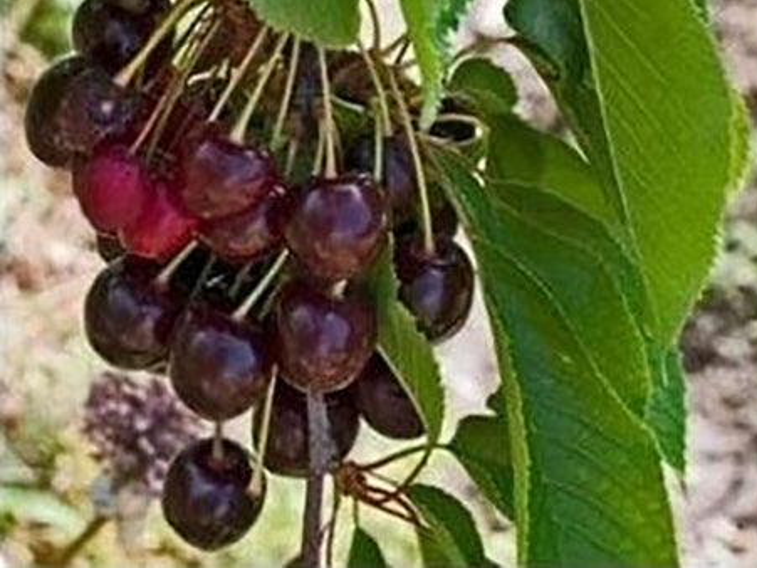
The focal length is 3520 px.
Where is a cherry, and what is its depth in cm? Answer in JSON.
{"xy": [219, 363], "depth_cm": 71.1}
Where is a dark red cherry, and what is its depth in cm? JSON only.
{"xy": [212, 494], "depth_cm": 77.1}
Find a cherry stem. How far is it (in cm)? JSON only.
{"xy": [415, 163], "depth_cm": 72.7}
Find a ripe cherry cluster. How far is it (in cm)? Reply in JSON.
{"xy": [247, 224], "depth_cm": 69.6}
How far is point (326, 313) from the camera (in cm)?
70.0
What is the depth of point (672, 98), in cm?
66.5
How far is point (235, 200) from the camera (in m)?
0.690
